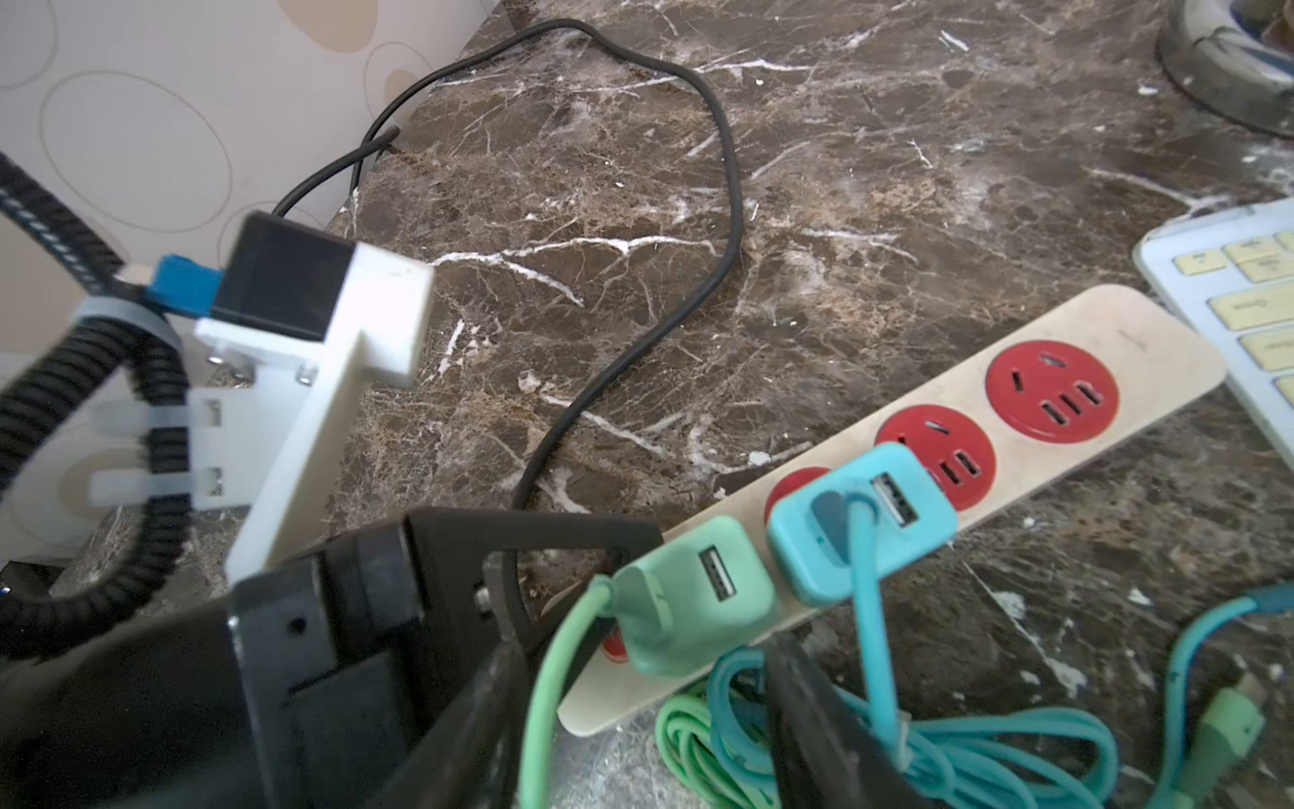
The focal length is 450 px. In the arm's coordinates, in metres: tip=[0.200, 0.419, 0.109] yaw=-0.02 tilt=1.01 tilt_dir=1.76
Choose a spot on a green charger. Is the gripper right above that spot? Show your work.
Green charger: pixel (694, 595)
Going straight down, the gripper lands at: (695, 665)
Error right in the image ≈ 0.002 m
Error up in the image ≈ 0.017 m
Image right, in the arm's axes = (cos(yaw), sin(yaw)) = (cos(-0.02), sin(-0.02)) = (1.000, -0.020)
Image up, in the arm's axes = (-sin(yaw), cos(yaw)) = (0.020, 1.000)
Move = error right × image right + error up × image up = 0.002 × (1.000, -0.020) + 0.017 × (0.020, 1.000) = (0.002, 0.017) m
Goal = tip + move = (0.200, 0.419) + (0.002, 0.017) = (0.202, 0.436) m
Distance to move = √(0.002² + 0.017²) = 0.017 m
Lined up (within 0.02 m)? 0.017 < 0.02, so yes
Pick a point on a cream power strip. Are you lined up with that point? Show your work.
Cream power strip: pixel (1092, 336)
Going straight down, the gripper lands at: (695, 665)
Error right in the image ≈ 0.138 m
Error up in the image ≈ 0.093 m
Image right, in the arm's axes = (cos(yaw), sin(yaw)) = (cos(-0.02), sin(-0.02)) = (1.000, -0.020)
Image up, in the arm's axes = (-sin(yaw), cos(yaw)) = (0.020, 1.000)
Move = error right × image right + error up × image up = 0.138 × (1.000, -0.020) + 0.093 × (0.020, 1.000) = (0.140, 0.090) m
Goal = tip + move = (0.200, 0.419) + (0.140, 0.090) = (0.340, 0.509) m
Distance to move = √(0.140² + 0.090²) = 0.166 m
Lined up (within 0.02 m)? 0.166 ≥ 0.02, so no
